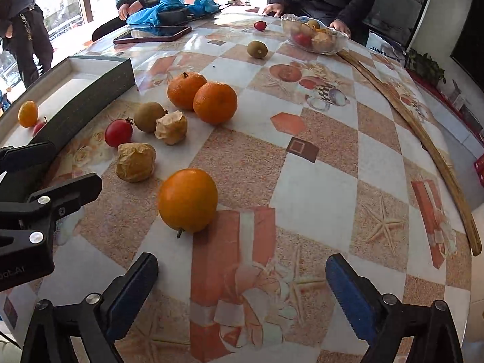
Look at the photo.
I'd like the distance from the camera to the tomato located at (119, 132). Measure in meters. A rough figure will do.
I'd estimate 0.14 meters.
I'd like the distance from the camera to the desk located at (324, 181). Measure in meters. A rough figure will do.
I'd estimate 0.15 meters.
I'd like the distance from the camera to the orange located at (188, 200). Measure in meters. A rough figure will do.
I'd estimate 0.10 meters.
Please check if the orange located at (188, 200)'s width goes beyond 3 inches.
no
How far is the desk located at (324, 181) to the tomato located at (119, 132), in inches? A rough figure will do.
My estimate is 6 inches.
